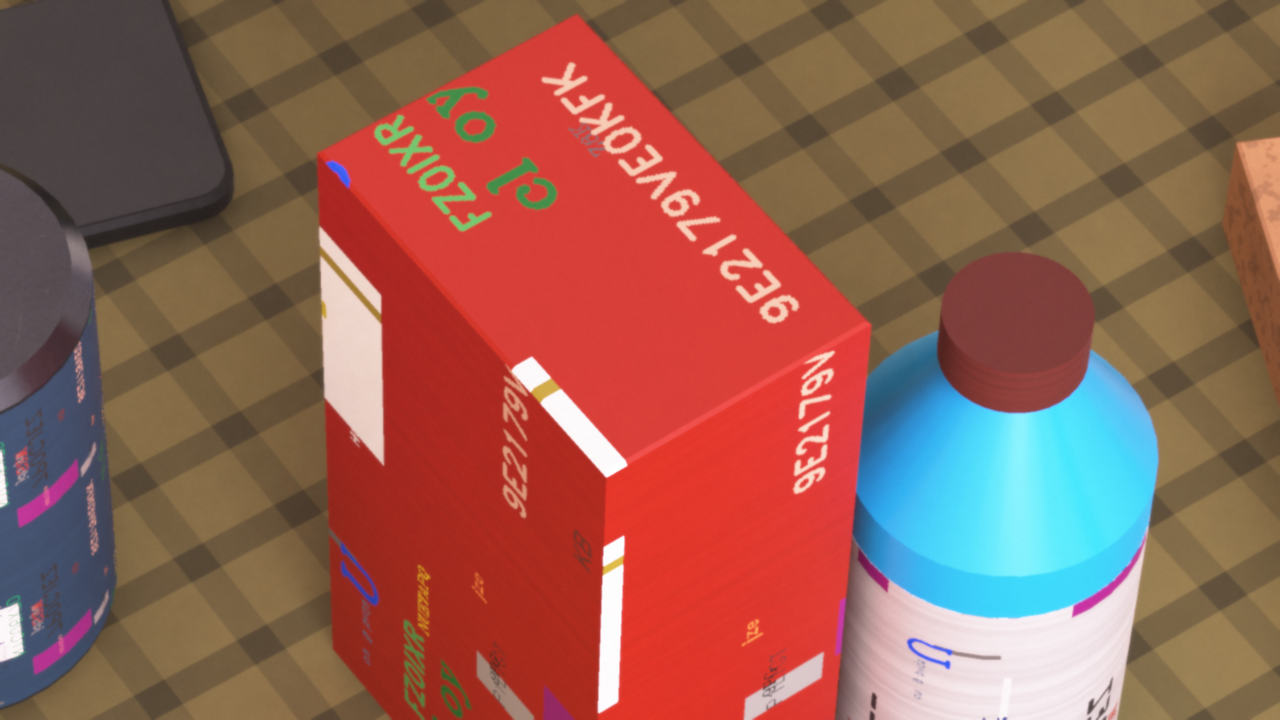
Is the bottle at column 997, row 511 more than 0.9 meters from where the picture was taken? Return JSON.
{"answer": true}

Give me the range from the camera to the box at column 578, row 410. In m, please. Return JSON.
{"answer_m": 1.064}

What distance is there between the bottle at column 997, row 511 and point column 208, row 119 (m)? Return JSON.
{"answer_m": 0.270}

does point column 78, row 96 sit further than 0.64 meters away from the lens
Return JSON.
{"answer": true}

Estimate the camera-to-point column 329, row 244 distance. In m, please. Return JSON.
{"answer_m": 1.119}

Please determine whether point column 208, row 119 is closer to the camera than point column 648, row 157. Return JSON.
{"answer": false}

